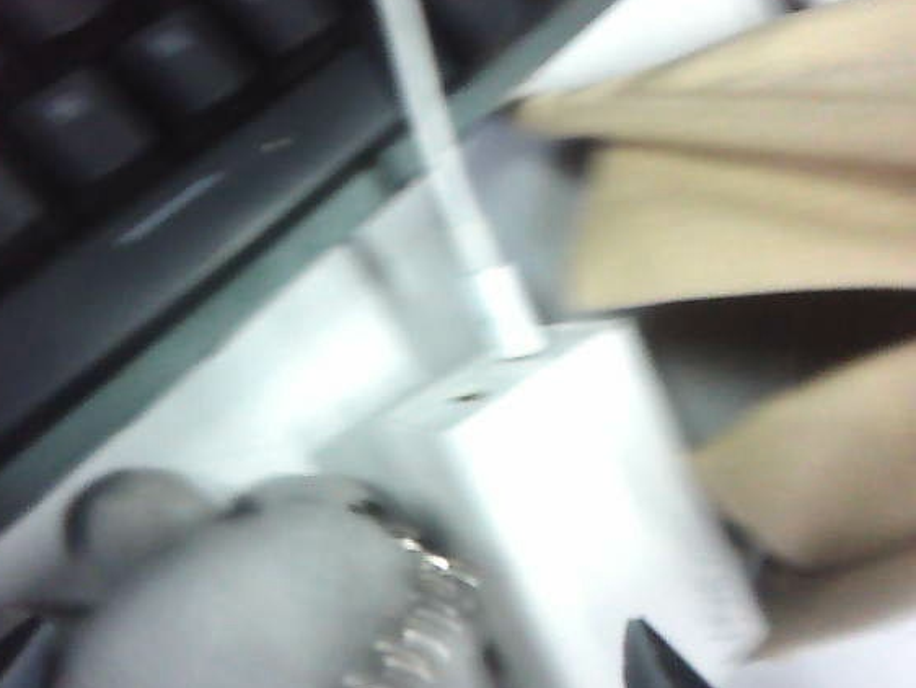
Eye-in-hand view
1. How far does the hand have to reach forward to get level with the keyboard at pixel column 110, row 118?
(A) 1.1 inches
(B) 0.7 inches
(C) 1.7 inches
(C)
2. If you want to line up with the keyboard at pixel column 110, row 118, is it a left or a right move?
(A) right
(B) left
(B)
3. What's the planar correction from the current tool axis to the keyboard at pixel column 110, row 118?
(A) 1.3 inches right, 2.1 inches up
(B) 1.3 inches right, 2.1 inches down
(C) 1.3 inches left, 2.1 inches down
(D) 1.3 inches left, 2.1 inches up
(D)
